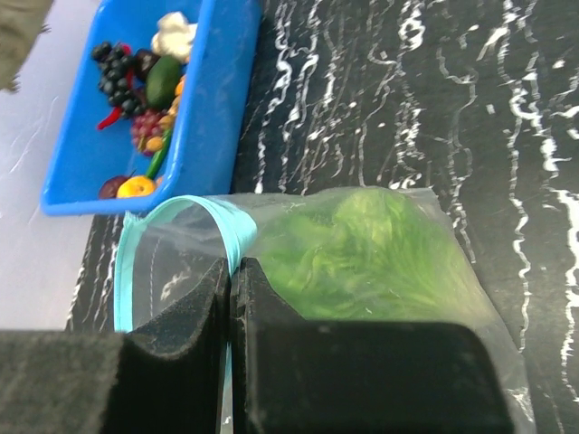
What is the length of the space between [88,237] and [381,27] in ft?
1.934

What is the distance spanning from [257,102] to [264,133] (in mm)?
56

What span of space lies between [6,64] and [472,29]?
0.408 meters

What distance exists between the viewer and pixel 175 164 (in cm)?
40.6

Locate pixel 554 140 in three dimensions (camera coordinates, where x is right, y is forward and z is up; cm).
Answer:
(21.6, 34.0, 6.3)

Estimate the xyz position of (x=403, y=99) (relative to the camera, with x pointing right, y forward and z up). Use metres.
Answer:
(0.119, 0.425, 0.123)

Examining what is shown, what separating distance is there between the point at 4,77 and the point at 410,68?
0.375 metres

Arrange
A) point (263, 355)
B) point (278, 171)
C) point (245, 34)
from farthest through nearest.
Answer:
point (245, 34) → point (278, 171) → point (263, 355)

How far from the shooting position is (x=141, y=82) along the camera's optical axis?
659mm

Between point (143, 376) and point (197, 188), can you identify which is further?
point (197, 188)

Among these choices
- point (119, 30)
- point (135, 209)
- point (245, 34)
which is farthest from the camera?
point (119, 30)

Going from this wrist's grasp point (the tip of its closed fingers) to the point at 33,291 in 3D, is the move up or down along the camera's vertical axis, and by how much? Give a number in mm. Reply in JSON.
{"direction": "down", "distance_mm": 115}

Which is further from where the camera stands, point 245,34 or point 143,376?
point 245,34

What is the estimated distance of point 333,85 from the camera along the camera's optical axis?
0.483 meters

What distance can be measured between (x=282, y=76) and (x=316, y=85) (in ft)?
0.202

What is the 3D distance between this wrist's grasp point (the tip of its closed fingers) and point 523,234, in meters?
0.279

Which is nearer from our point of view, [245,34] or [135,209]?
[135,209]

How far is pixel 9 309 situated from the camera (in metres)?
0.623

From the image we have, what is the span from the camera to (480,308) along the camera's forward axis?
0.323 m

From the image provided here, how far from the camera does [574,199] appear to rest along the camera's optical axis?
0.320m

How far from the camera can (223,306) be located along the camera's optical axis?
0.382ft

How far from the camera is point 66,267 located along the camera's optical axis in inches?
27.60

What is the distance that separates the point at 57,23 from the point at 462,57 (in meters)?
0.687

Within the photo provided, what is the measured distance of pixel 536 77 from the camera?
0.362 m

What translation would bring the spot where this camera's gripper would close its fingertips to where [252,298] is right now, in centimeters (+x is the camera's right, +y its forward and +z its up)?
(1.2, -4.8, -0.2)

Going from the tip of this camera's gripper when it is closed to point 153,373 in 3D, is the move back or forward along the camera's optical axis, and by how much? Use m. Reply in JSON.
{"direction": "back", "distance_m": 0.103}

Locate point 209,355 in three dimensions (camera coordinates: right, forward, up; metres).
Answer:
(-0.017, 0.082, -0.030)
